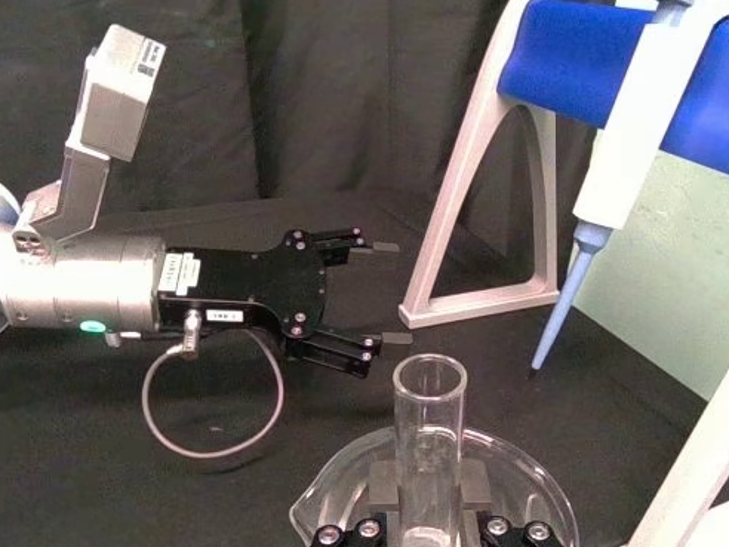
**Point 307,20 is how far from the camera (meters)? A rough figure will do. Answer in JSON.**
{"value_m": 0.71}

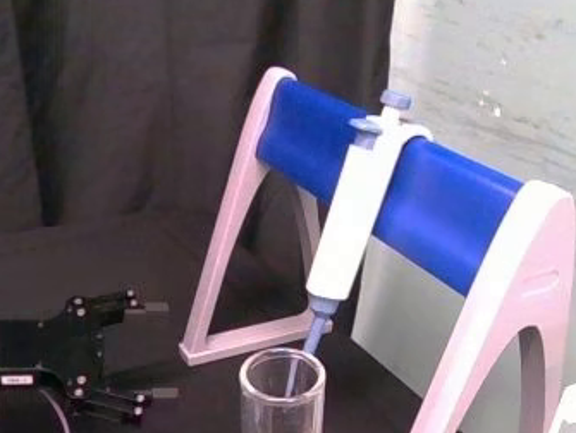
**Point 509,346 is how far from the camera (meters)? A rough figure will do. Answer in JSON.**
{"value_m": 0.92}

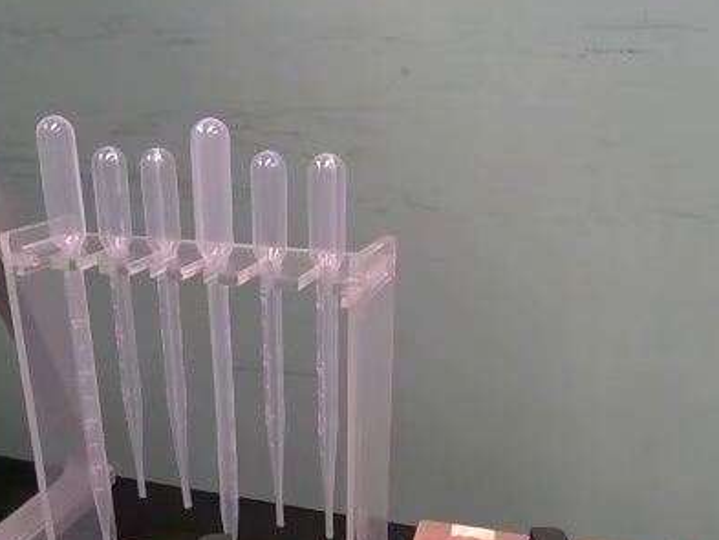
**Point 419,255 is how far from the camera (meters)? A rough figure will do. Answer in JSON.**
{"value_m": 0.65}

